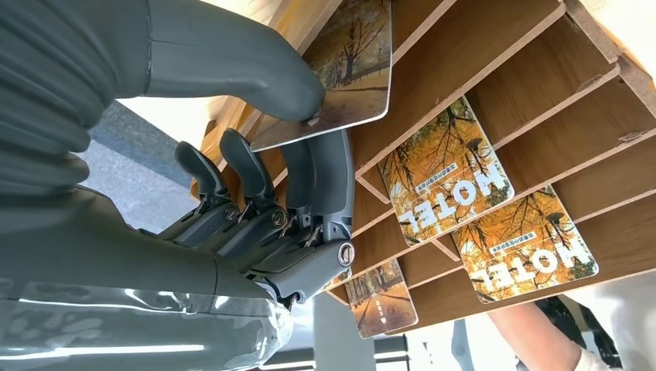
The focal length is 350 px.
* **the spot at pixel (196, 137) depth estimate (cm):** 29.9
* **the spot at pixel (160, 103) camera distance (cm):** 26.1
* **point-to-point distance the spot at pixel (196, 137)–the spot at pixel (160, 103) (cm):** 4.5
